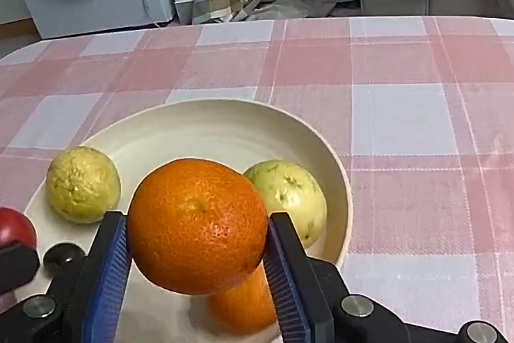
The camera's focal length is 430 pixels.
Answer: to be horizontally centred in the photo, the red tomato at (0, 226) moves right.
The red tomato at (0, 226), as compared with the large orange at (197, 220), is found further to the left in the image.
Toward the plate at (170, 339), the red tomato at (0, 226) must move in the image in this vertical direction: down.
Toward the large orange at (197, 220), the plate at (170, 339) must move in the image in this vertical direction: up.
